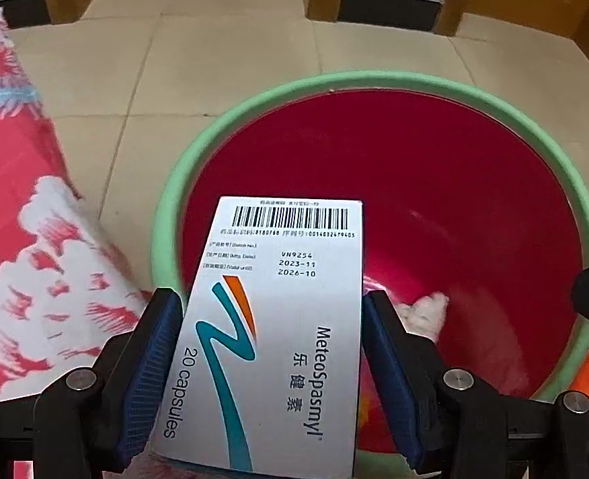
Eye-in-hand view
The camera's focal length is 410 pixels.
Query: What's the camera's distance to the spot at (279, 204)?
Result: It's about 13.6 centimetres away.
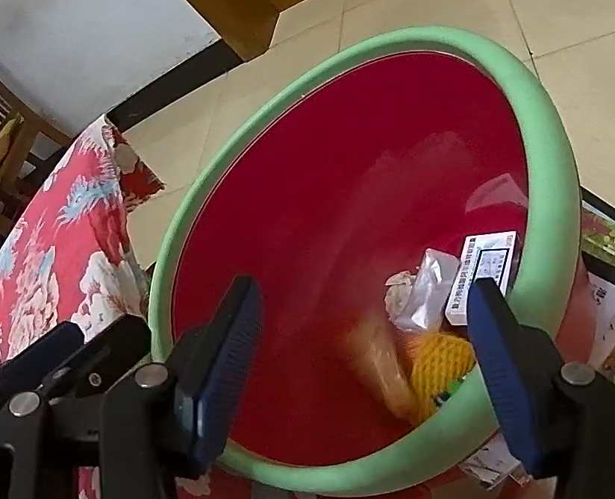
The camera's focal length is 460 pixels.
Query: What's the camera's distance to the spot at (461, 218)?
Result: It's about 38.3 centimetres away.
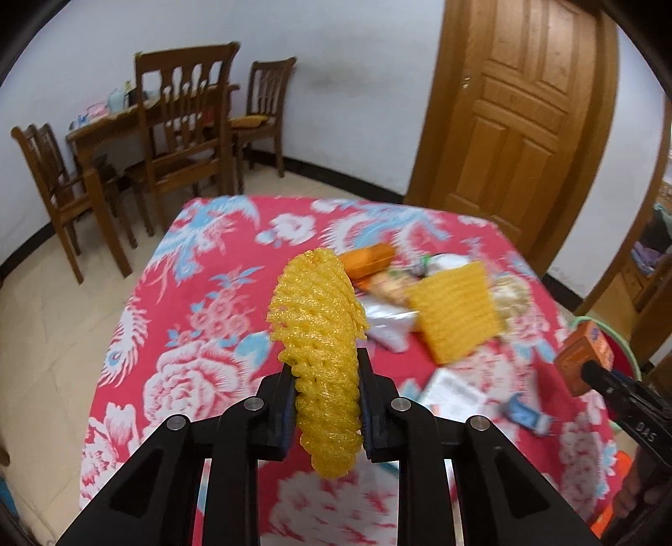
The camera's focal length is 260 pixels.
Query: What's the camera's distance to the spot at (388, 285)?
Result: It's about 24.8 centimetres away.
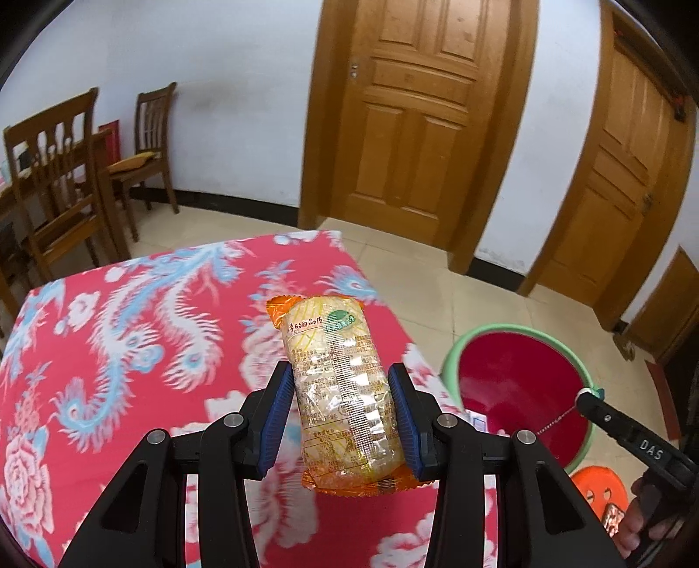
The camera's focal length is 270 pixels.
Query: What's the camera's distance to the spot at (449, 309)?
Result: It's about 117.8 centimetres away.
